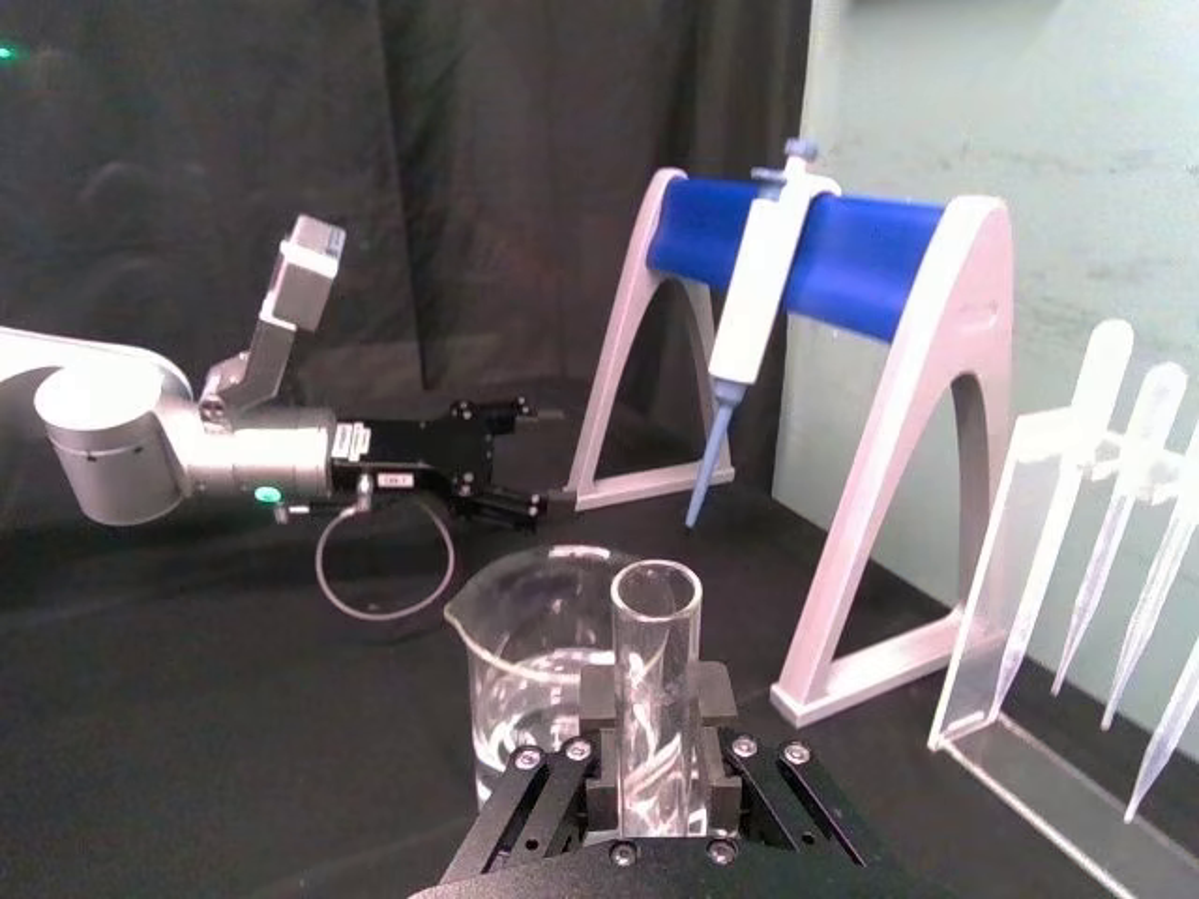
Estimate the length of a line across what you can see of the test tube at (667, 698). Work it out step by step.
Actual size ≈ 1.5 cm
Opposite edges: (617, 698), (695, 698)
Apparent size = 695 − 617 = 78 px
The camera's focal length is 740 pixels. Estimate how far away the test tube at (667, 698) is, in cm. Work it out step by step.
Depth = focal length × actual size ÷ apparent size = 740 × 1.5 ÷ 78 = 14.2 cm
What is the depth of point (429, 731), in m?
0.397
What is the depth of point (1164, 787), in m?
0.375
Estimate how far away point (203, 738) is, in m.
0.388
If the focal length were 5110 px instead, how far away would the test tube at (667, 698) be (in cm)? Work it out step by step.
Depth = focal length × actual size ÷ apparent size = 5110 × 1.5 ÷ 78 = 98.3 cm
